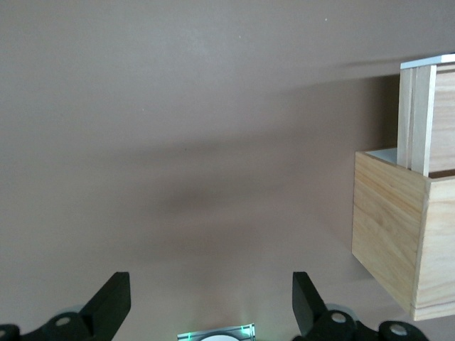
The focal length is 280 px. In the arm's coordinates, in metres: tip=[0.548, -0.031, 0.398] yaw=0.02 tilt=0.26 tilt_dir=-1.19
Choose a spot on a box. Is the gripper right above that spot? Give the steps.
Box: at (403, 226)
Spot straight below the gripper: (204, 139)
Offset right in the picture ≈ 0.333 m
Offset up in the picture ≈ -0.134 m
Picture right, in the arm's axes = (cos(yaw), sin(yaw)) = (cos(0.02), sin(0.02)) = (1.000, 0.020)
Picture up, in the arm's axes = (-sin(yaw), cos(yaw)) = (-0.020, 1.000)
Move = offset right · picture right + offset up · picture up = 0.333 · (1.000, 0.020) + (-0.134) · (-0.020, 1.000) = (0.336, -0.127) m
New position = tip + move = (0.548, -0.031) + (0.336, -0.127) = (0.884, -0.158) m
Distance to move = √(0.336² + (-0.127)²) = 0.359 m
Lined up (within 0.02 m)? 0.359 ≥ 0.02, so no
